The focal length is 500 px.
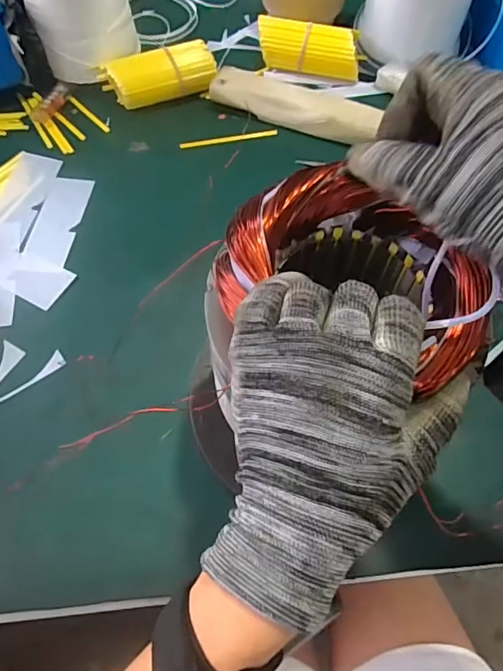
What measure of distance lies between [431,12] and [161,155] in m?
0.346

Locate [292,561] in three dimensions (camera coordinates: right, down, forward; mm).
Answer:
(17, 91, 201)

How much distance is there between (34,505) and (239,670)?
0.231 metres

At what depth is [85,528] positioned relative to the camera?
1.203 feet

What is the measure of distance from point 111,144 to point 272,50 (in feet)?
0.724

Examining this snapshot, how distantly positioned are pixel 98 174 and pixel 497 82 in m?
0.416

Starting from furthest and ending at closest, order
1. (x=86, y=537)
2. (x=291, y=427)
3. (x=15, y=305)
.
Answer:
(x=15, y=305) → (x=86, y=537) → (x=291, y=427)

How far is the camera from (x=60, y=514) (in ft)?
1.220

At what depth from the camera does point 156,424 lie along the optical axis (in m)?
0.396

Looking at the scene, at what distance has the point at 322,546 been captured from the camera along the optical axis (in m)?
0.200

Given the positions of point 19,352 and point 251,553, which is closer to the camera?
point 251,553

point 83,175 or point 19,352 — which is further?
point 83,175

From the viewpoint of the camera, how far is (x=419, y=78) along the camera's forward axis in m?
0.236

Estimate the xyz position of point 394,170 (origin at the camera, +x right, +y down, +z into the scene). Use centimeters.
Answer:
(6.6, -7.6, 23.2)

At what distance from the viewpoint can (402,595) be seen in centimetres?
50.2

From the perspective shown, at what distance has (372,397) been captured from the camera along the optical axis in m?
0.187

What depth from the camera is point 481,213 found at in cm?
20.8

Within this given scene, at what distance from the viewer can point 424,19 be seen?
56.7cm

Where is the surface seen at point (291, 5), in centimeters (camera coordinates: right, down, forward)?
(4.9, -40.4, 61.1)

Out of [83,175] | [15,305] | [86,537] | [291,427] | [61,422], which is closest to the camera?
[291,427]

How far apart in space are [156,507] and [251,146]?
0.383 metres

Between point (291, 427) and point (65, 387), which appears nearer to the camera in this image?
point (291, 427)

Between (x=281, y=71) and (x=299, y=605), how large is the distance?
57.6 cm
